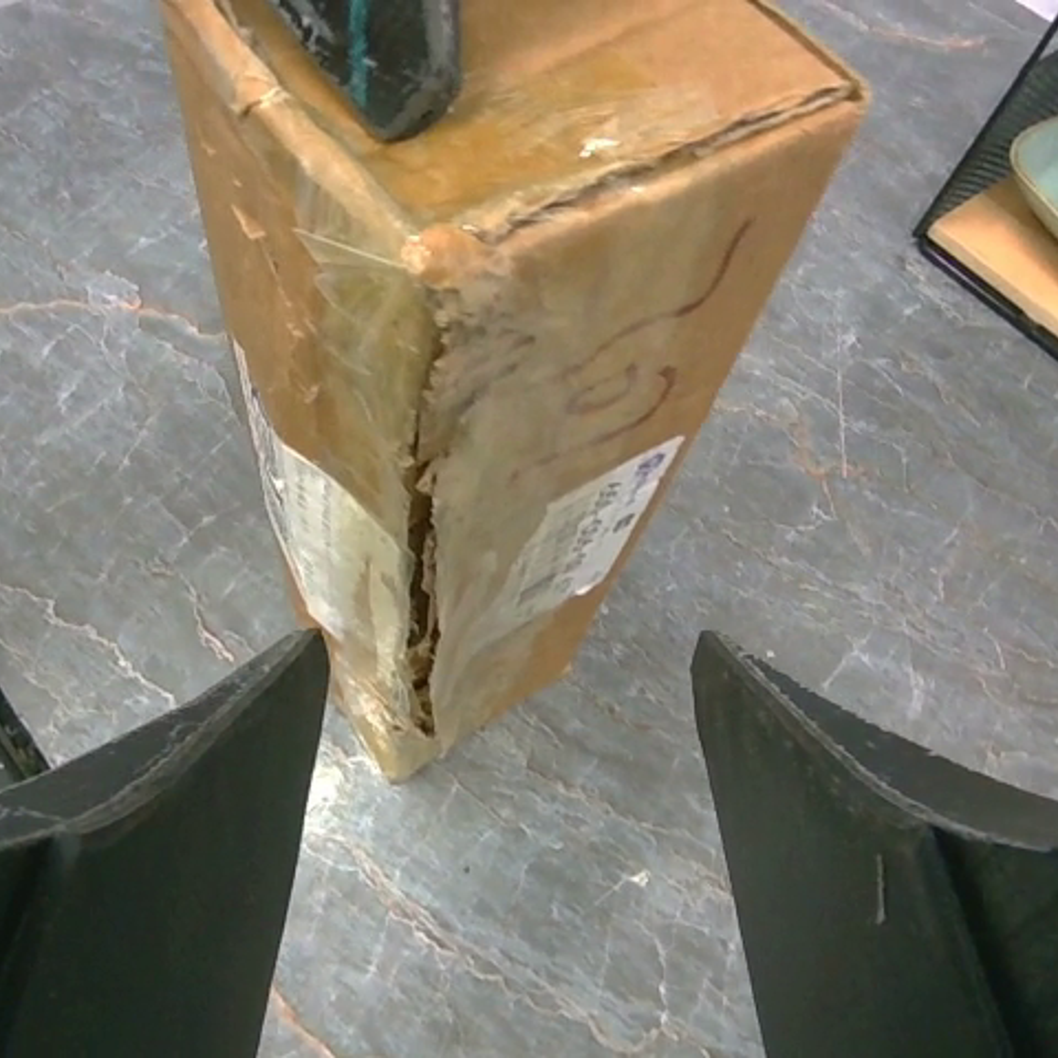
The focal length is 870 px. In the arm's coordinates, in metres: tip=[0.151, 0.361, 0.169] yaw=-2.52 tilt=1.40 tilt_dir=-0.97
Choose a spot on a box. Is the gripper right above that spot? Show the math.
Box: pixel (492, 314)
Spot straight below the gripper: (474, 836)
Gap right in the picture ≈ -0.008 m (measured in the arm's xy plane; from this camera angle, the point appears right of the landing spot)
Gap up in the picture ≈ 0.015 m
Picture right, in the arm's axes = (cos(yaw), sin(yaw)) = (cos(-2.52), sin(-2.52)) = (-0.813, -0.582)
Picture up, in the arm's axes = (-sin(yaw), cos(yaw)) = (0.582, -0.813)
Move = gap right * picture right + gap up * picture up = -0.008 * (-0.813, -0.582) + 0.015 * (0.582, -0.813) = (0.015, -0.008) m
Target = tip + move = (0.151, 0.361) + (0.015, -0.008) = (0.166, 0.353) m
Distance to move = sqrt(0.015^2 + (-0.008)^2) = 0.017 m
Lined up (within 0.02 m)? 0.017 < 0.02, so yes
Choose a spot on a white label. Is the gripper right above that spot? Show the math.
White label: pixel (585, 530)
Spot straight below the gripper: (474, 836)
Gap right in the picture ≈ 0.017 m
Gap up in the picture ≈ 0.038 m
Picture right, in the arm's axes = (cos(yaw), sin(yaw)) = (cos(-2.52), sin(-2.52)) = (-0.813, -0.582)
Picture up, in the arm's axes = (-sin(yaw), cos(yaw)) = (0.582, -0.813)
Move = gap right * picture right + gap up * picture up = 0.017 * (-0.813, -0.582) + 0.038 * (0.582, -0.813) = (0.008, -0.041) m
Target = tip + move = (0.151, 0.361) + (0.008, -0.041) = (0.159, 0.320) m
Distance to move = sqrt(0.008^2 + (-0.041)^2) = 0.042 m
Lined up (within 0.02 m)? 0.042 >= 0.02, so no
